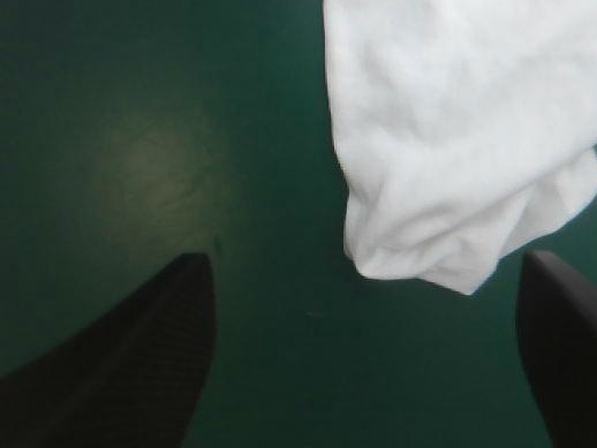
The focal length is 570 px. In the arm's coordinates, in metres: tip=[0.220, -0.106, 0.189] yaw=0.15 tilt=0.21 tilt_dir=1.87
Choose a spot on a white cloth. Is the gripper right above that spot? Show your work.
White cloth: at (503, 27)
Going straight down, the gripper lands at: (376, 188)
Gap right in the image ≈ 0.048 m
Gap up in the image ≈ 0.058 m
Image right, in the arm's axes = (cos(yaw), sin(yaw)) = (cos(0.15), sin(0.15)) = (0.989, 0.149)
Image up, in the arm's axes = (-sin(yaw), cos(yaw)) = (-0.149, 0.989)
Move = gap right × image right + gap up × image up = 0.048 × (0.989, 0.149) + 0.058 × (-0.149, 0.989) = (0.039, 0.065) m
Goal = tip + move = (0.220, -0.106) + (0.039, 0.065) = (0.259, -0.041) m
Length of the move = √(0.039² + 0.065²) = 0.076 m
Lined up (within 0.02 m)? 0.076 ≥ 0.02, so no
